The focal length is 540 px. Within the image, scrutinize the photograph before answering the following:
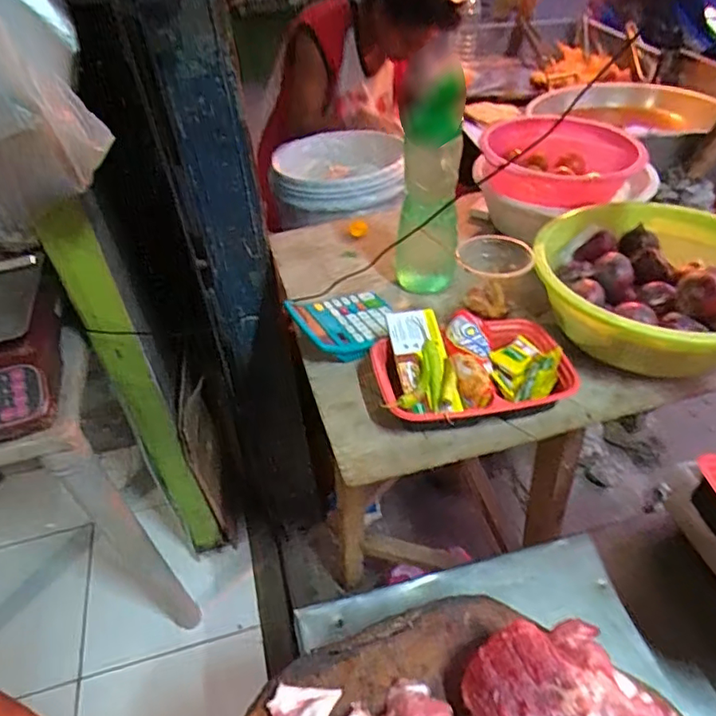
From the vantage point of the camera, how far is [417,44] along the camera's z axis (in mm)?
1404

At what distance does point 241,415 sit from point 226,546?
35.6 centimetres

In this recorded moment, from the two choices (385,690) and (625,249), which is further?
(625,249)

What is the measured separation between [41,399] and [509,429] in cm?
62.6

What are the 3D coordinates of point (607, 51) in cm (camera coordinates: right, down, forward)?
(75.9, -93.0, 165.4)

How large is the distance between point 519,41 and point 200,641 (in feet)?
6.46

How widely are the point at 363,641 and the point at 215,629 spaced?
2.857 ft

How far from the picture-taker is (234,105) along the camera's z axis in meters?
0.81

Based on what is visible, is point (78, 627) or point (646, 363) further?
point (78, 627)

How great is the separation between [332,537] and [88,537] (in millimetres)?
620

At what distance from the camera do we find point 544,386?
61.7 centimetres

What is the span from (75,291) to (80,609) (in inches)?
32.64

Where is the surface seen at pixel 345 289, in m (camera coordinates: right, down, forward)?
(-0.018, -0.102, 0.808)

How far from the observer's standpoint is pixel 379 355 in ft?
2.17

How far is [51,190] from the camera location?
653mm

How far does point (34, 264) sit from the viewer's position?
0.89 metres

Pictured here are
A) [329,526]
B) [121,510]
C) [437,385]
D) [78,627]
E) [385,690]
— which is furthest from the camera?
[329,526]

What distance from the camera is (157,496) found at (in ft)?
4.92

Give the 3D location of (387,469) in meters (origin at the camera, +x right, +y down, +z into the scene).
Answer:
(0.031, 0.114, 0.559)

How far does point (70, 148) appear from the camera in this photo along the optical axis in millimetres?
588

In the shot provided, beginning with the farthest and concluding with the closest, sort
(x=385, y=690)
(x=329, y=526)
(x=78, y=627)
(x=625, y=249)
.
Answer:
(x=329, y=526) → (x=78, y=627) → (x=625, y=249) → (x=385, y=690)

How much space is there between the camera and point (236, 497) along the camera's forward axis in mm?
1311

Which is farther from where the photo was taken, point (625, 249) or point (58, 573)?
point (58, 573)
